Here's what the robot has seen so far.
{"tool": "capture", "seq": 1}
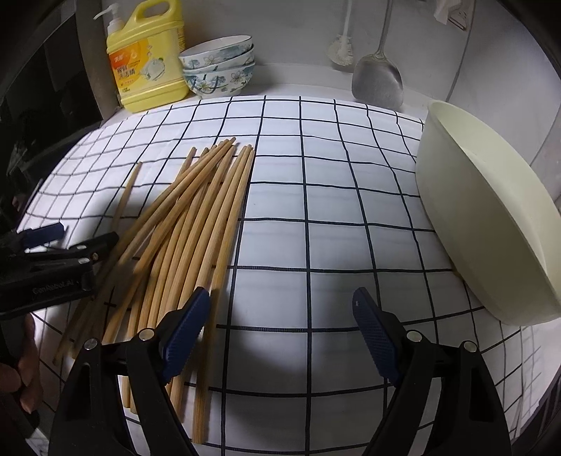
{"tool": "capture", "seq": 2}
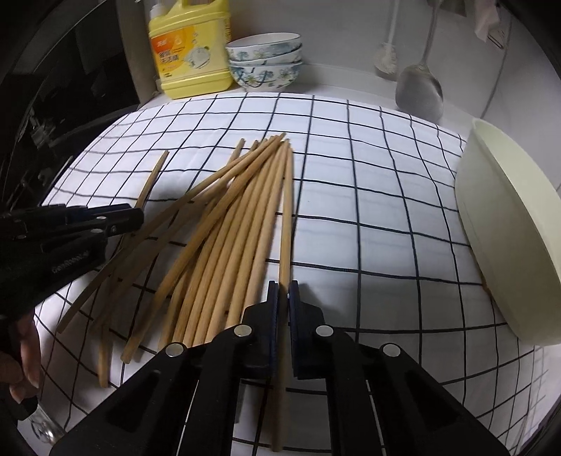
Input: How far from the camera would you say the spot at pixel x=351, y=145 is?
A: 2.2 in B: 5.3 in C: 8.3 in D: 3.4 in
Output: C
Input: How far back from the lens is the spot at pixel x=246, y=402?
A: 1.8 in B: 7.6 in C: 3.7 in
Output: C
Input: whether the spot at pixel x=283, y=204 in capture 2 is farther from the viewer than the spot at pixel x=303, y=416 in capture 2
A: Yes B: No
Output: A
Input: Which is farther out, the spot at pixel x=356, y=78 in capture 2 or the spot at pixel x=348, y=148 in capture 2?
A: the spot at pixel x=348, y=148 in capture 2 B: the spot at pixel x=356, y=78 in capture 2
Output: B
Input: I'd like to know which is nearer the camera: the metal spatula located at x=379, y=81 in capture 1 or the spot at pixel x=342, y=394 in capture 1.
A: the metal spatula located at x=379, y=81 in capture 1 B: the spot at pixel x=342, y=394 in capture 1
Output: B
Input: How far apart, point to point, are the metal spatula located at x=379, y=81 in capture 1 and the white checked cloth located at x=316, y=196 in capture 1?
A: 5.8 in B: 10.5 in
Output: B
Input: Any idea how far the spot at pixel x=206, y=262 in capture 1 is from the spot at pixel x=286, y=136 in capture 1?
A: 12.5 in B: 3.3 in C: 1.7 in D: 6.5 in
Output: D
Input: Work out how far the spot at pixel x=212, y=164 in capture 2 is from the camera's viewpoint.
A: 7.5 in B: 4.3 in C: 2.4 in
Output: A
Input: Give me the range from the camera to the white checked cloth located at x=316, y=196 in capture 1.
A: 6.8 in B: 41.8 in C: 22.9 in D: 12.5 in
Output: A
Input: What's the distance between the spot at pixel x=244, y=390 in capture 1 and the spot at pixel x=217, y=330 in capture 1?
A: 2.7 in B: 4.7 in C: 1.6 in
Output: C
